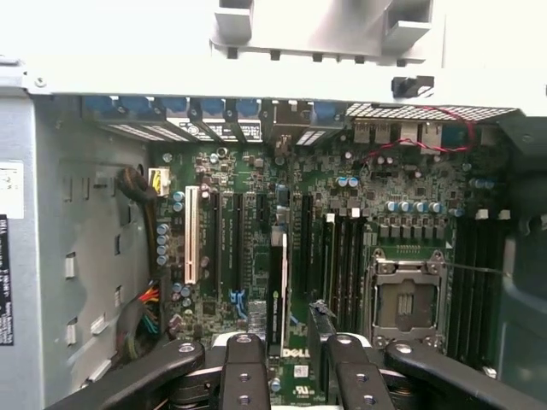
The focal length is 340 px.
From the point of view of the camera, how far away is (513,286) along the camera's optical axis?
0.30 meters

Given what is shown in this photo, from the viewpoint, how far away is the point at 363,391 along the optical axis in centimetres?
7.7

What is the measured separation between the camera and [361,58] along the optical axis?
0.31 m

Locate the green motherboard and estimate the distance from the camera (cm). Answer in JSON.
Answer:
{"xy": [256, 172], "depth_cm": 30.2}

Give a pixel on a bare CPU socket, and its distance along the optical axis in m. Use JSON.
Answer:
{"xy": [405, 298], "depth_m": 0.311}

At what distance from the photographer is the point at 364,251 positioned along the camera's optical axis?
309 mm

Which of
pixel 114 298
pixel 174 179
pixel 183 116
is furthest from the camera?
pixel 174 179

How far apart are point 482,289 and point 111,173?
33.4 centimetres

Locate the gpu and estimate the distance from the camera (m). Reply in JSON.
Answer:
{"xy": [283, 287], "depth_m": 0.223}

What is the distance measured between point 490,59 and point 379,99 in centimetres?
24.8

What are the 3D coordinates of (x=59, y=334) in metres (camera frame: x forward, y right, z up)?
(0.176, -0.113, -0.067)

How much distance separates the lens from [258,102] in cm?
18.8

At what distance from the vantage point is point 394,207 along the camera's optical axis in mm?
302

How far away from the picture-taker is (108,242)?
232 millimetres

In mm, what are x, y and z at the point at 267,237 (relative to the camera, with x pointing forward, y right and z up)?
(306, -5, -25)

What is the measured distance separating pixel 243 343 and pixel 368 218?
225 millimetres

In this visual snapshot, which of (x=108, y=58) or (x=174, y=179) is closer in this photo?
(x=108, y=58)

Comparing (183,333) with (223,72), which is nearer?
(223,72)

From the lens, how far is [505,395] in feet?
0.26

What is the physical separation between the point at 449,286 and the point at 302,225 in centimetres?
15.0

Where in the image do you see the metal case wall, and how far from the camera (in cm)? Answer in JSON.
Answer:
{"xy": [78, 257], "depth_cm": 19.3}
